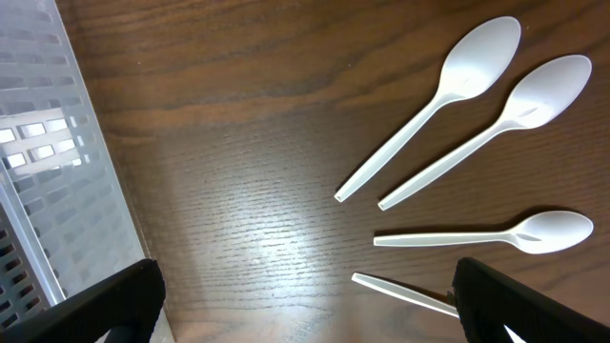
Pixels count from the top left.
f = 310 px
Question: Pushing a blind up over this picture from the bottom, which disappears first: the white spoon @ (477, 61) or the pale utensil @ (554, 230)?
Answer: the pale utensil

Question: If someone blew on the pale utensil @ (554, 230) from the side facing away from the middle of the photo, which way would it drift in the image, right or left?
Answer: left

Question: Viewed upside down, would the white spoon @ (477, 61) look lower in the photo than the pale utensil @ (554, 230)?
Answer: yes

